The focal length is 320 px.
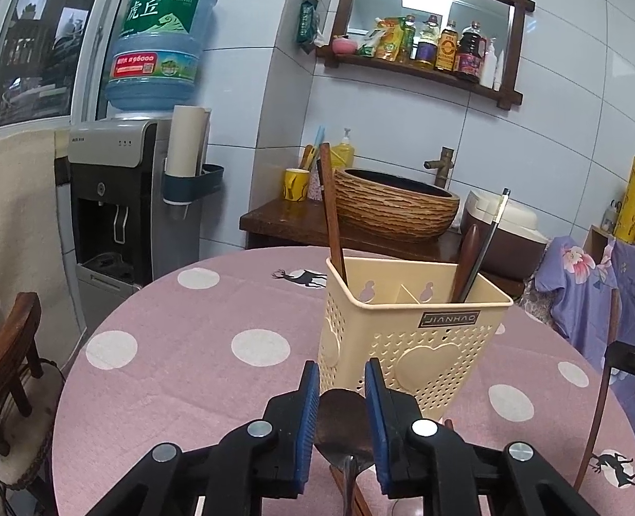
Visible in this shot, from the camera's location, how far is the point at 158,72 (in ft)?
1.965

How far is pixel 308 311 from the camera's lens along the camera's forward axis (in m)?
0.449

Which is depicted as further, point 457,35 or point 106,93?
point 457,35

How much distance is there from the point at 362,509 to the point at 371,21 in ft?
4.489

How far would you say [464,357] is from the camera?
22.8 centimetres

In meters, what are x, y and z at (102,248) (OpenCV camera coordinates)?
(-0.674, -0.046, 0.824)

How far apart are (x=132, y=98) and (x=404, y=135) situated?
0.911 meters

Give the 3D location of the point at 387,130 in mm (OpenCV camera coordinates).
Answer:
(252, -481, 1093)

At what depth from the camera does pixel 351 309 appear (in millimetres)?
184

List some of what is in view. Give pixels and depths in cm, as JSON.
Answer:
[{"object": "cream utensil basket", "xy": [419, 345], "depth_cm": 20.5}, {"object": "metal spoon", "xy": [346, 438], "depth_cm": 10.8}]

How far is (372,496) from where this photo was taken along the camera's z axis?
0.197m

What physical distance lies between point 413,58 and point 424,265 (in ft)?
3.267

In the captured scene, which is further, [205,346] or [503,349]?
[503,349]

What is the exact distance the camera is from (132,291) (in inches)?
28.52

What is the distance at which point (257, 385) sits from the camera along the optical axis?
0.992ft

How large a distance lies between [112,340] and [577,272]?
1009 mm

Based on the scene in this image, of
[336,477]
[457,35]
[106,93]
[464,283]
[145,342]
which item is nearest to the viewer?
[336,477]

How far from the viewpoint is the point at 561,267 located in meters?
0.662
